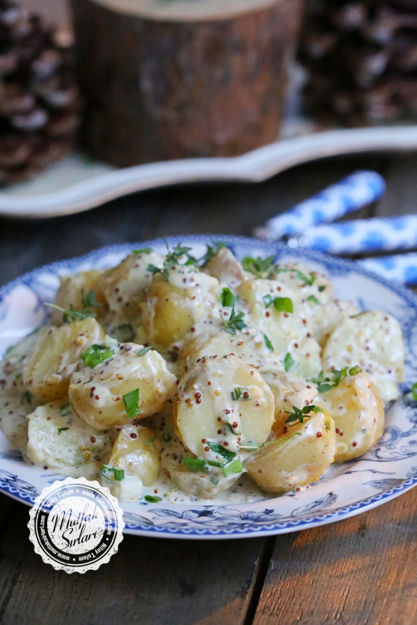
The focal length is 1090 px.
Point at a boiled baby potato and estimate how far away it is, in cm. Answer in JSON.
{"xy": [121, 387], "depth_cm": 48.6}
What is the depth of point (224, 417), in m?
0.475
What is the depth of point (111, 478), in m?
0.482
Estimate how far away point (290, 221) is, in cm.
71.9
